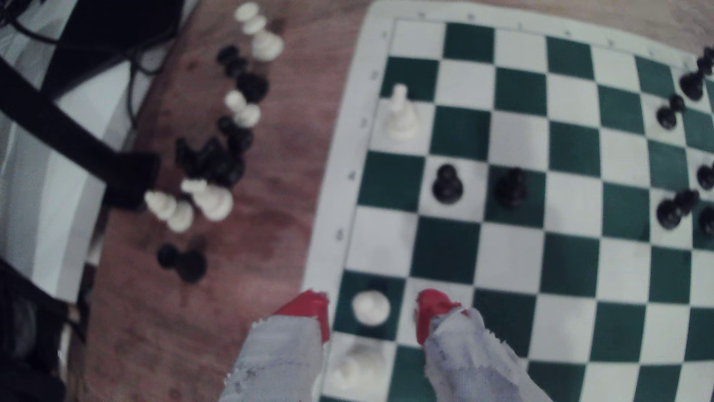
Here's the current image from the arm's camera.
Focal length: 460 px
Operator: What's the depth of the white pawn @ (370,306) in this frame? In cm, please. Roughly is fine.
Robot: Approx. 22 cm.
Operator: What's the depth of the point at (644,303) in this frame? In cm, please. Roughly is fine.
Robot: Approx. 22 cm.
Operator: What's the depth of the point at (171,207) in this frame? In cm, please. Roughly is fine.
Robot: Approx. 26 cm.
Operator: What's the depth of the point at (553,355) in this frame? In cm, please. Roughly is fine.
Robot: Approx. 22 cm.
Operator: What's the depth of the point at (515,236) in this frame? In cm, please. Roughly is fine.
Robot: Approx. 25 cm.
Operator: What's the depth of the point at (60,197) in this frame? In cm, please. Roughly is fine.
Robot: Approx. 31 cm.
